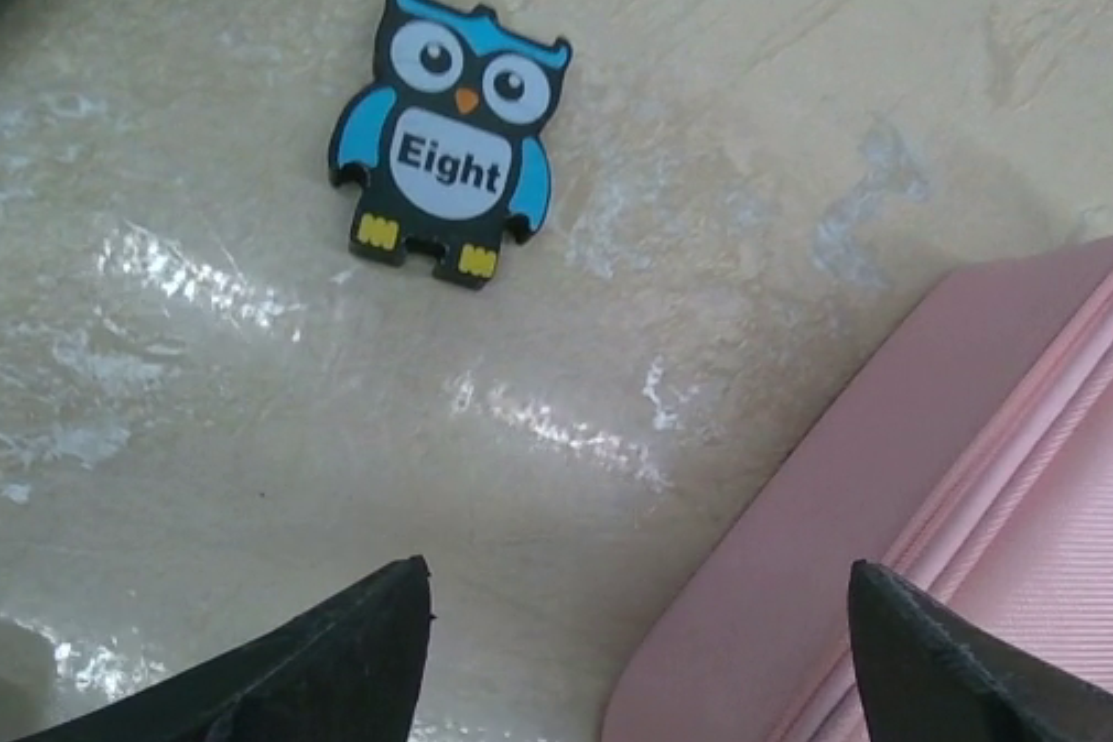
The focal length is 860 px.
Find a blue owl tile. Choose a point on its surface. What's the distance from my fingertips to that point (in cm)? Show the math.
Where the fingertips would meet: at (636, 580), depth ~ 14.8 cm
Blue owl tile: at (441, 150), depth ~ 21.5 cm
Forward = object depth - fingertip depth = 21.5 - 14.8 = 6.7 cm
Right of the fingertips ~ -5.3 cm
Down from the fingertips ~ -9.7 cm
Distance = sqrt(forward**2 + right**2 + down**2) = sqrt(6.7**2 + (-5.3)**2 + (-9.7)**2) = 12.9 cm
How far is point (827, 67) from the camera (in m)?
0.276
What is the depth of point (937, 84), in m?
0.292
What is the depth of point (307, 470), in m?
0.221
